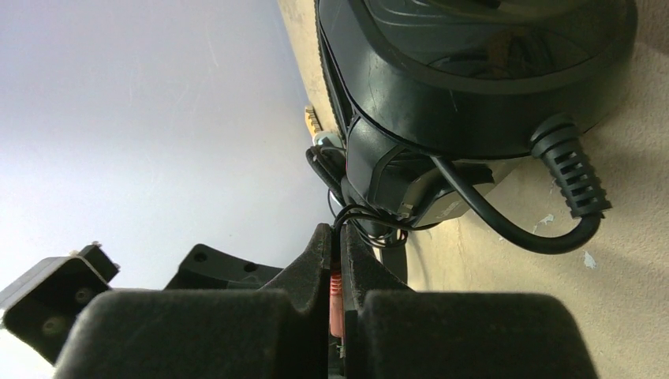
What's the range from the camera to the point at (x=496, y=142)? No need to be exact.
It's 8 centimetres away.

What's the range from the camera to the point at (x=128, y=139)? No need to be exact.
It's 55 centimetres away.

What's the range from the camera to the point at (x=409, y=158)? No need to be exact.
It's 11 centimetres away.

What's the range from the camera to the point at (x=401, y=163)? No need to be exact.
It's 11 centimetres away.

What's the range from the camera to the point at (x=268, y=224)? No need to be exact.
It's 67 centimetres away.

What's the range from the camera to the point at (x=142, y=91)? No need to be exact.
It's 54 centimetres away.

